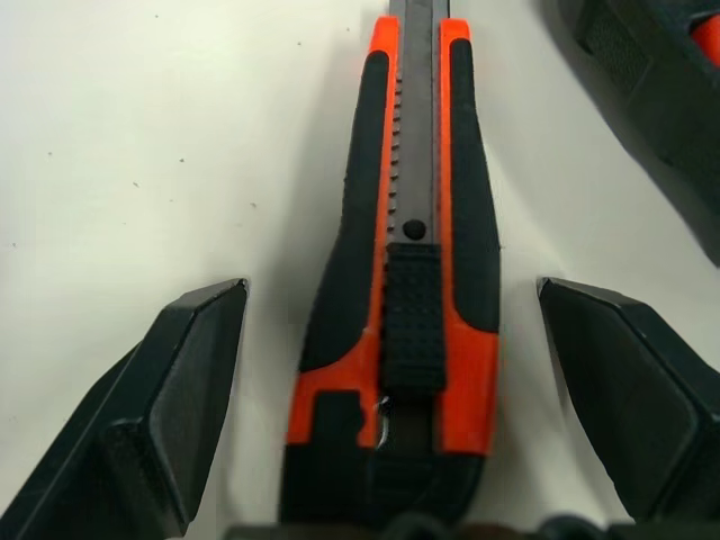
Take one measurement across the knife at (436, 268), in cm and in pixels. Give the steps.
Actual span ≈ 3.1 cm
Opposite edges: (330, 257), (498, 276)
Span in the image = sqrt((498 - 330)^2 + (276 - 257)^2) = 169 px
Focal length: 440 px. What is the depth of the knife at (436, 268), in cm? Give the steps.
Depth = focal length * actual span / span in the image = 440 * 3.1 / 169 = 8.1 cm
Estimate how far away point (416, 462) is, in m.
0.067
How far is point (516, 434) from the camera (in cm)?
9.0
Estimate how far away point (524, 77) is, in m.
0.127
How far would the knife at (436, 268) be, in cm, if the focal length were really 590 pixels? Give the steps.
Depth = focal length * actual span / span in the image = 590 * 3.1 / 169 = 10.8 cm
